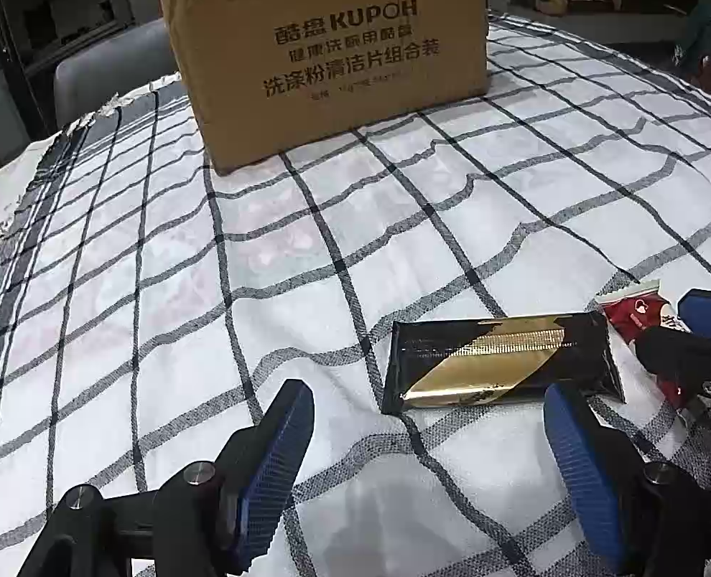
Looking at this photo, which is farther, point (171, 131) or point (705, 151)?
point (171, 131)

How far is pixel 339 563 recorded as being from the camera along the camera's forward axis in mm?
123

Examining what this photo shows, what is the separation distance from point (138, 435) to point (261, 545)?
12.5cm

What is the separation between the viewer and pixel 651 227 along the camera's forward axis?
196 millimetres

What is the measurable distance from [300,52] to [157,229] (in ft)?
0.505

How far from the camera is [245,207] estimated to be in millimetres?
276

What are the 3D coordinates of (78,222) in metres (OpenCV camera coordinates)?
(-0.244, -0.053, 0.328)

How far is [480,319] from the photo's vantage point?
0.167m

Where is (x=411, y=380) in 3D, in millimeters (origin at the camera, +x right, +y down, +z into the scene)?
(20, 33, 156)

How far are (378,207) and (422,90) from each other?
13.4cm

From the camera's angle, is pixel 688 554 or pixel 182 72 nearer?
pixel 688 554

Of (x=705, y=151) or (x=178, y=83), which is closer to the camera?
(x=705, y=151)

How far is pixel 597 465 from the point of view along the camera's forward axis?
0.074m

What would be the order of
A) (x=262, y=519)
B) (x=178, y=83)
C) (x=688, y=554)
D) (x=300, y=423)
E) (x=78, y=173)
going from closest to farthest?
1. (x=688, y=554)
2. (x=262, y=519)
3. (x=300, y=423)
4. (x=78, y=173)
5. (x=178, y=83)

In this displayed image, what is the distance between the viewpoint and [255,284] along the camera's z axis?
22.3 centimetres

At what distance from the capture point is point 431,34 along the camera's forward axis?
0.286 meters

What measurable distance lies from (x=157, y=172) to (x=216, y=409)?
25.9 cm

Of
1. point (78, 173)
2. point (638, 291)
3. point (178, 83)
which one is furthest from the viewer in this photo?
point (178, 83)

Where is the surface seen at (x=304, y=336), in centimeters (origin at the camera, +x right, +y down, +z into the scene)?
(-2.3, 2.1, 19.4)

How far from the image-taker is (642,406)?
13.1 centimetres

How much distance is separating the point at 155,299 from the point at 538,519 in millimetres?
215

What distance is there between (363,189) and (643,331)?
18.2 centimetres

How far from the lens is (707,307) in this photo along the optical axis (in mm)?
124
